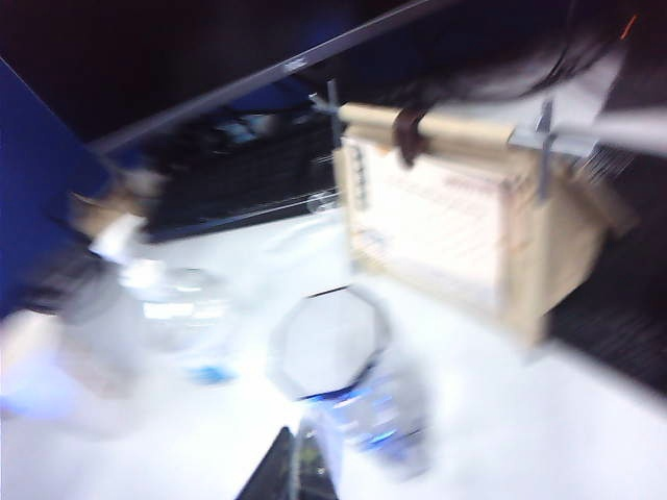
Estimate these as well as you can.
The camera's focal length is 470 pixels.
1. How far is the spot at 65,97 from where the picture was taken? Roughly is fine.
The camera sees the spot at 65,97 at a depth of 58 centimeters.
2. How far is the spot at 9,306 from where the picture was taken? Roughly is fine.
The camera sees the spot at 9,306 at a depth of 74 centimeters.
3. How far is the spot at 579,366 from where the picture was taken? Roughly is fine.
The camera sees the spot at 579,366 at a depth of 31 centimeters.
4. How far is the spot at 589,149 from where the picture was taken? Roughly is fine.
The camera sees the spot at 589,149 at a depth of 24 centimeters.
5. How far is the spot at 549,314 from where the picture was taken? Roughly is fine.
The camera sees the spot at 549,314 at a depth of 35 centimeters.
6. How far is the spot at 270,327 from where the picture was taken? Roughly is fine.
The camera sees the spot at 270,327 at a depth of 47 centimeters.
